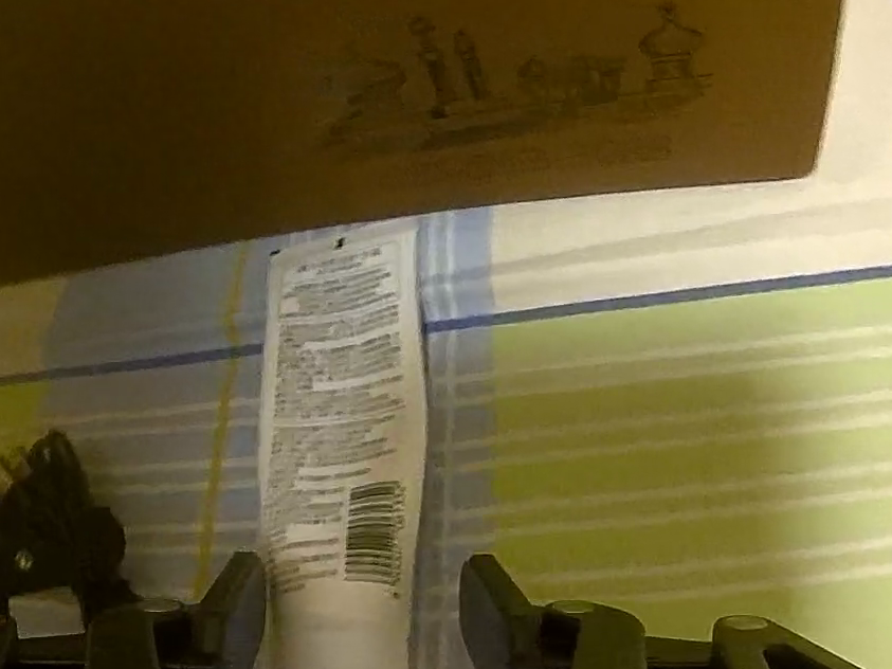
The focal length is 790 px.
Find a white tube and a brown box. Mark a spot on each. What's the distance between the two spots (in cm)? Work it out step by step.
White tube: at (343, 408), depth ~ 17.6 cm
Brown box: at (37, 64), depth ~ 16.6 cm
Gap in the image plane ~ 10.9 cm
Depth gap = 17.6 - 16.6 = 1.0 cm
Total distance = sqrt(gap in the image plane**2 + depth gap**2) = sqrt(10.9**2 + 1.0**2) = 10.9 cm
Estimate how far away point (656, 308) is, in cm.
18.8
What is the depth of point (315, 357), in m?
0.196
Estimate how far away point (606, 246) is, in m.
0.199
